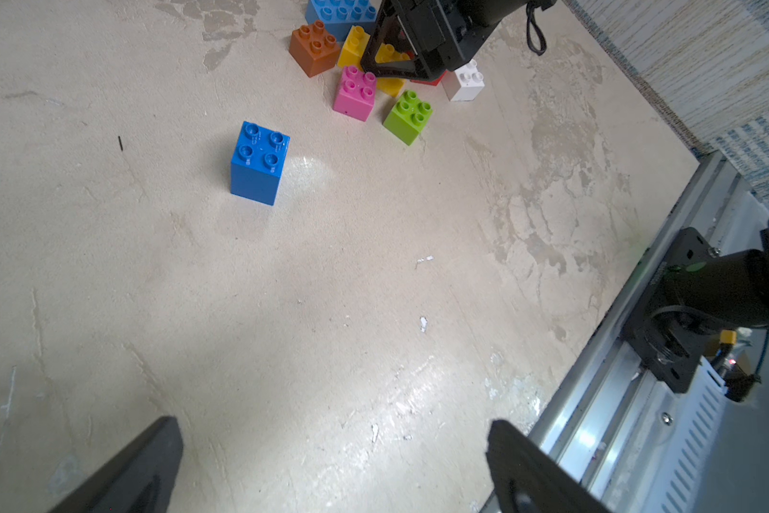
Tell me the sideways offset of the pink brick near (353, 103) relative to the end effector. Centering the tool tip on the pink brick near (353, 103) calls for a sideways translation of 1.4 cm right.
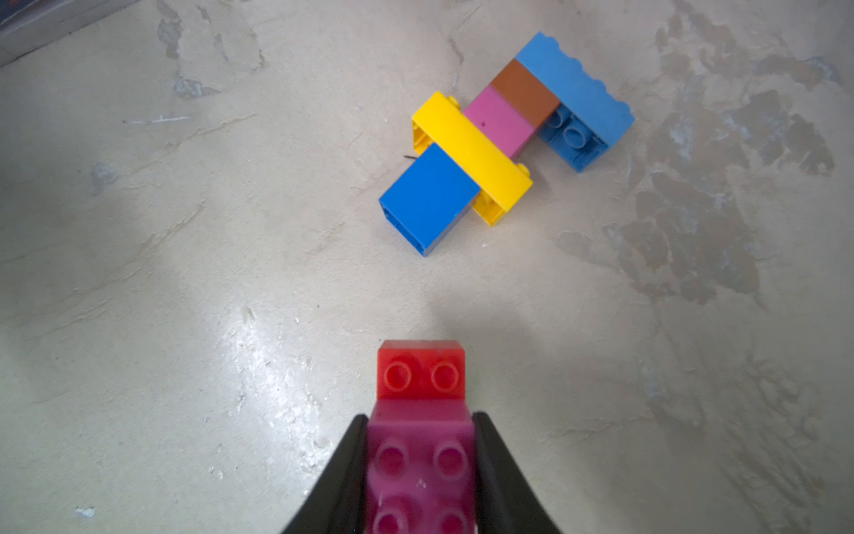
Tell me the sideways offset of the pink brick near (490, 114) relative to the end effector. Centering the tool tip on the pink brick near (490, 114) calls for a sideways translation of 3.2 cm right.
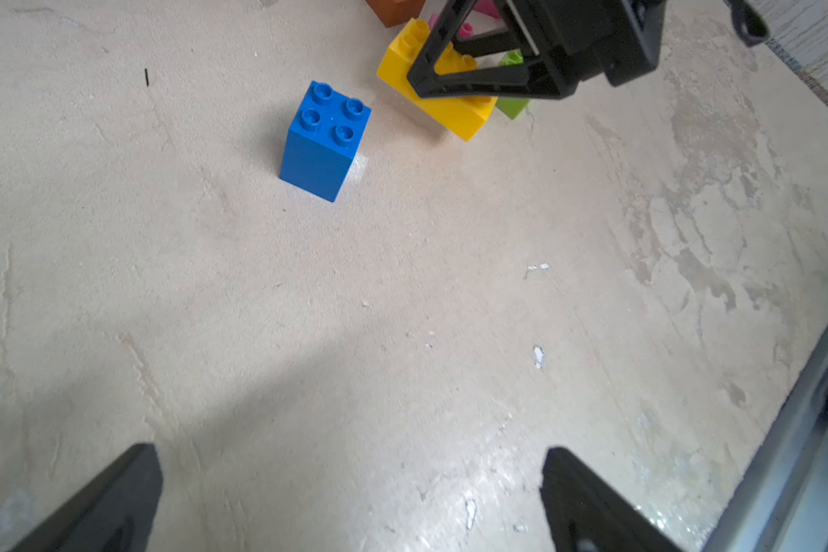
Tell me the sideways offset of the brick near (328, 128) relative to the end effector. Centering the tool tip on the brick near (328, 128) calls for a sideways translation of 1.2 cm left.
